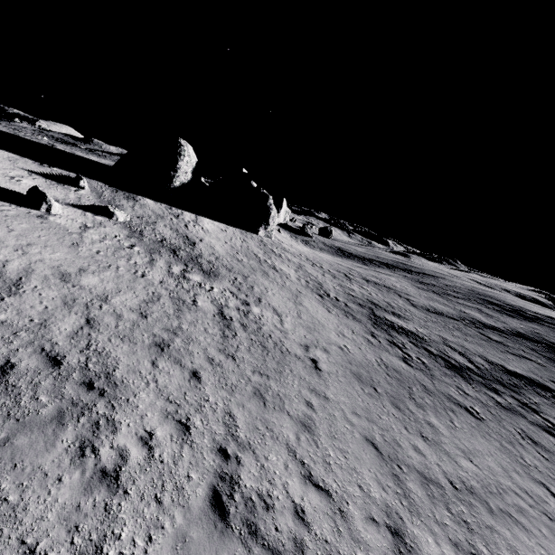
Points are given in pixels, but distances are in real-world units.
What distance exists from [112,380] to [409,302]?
32424mm

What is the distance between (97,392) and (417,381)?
1493cm

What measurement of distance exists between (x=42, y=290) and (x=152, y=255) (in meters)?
8.13

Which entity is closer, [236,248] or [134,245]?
[134,245]

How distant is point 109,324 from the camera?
10.8 meters

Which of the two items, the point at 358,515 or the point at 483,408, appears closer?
the point at 358,515

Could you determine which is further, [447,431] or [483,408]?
[483,408]

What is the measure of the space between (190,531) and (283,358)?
8011 mm

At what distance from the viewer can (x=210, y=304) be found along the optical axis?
15764mm

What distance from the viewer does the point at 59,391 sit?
7.39 m

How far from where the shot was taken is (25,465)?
18.5ft

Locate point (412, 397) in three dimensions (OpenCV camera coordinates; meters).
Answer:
(6.51, 5.78, 13.95)

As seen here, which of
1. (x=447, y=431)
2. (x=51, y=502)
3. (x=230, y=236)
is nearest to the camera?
(x=51, y=502)

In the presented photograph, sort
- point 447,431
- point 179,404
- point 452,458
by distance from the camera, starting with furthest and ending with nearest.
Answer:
1. point 447,431
2. point 452,458
3. point 179,404

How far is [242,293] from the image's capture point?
19.1 m

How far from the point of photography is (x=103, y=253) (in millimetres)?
15948

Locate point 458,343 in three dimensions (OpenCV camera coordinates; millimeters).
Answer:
(15298, 5546, 24484)

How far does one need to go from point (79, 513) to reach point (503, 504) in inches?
472

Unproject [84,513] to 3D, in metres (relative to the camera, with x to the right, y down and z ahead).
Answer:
(-3.57, 4.37, 5.30)

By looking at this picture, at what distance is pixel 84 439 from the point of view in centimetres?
653

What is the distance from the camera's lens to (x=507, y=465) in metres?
11.2

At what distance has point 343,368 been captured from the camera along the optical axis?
569 inches

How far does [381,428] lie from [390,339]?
10.5 metres
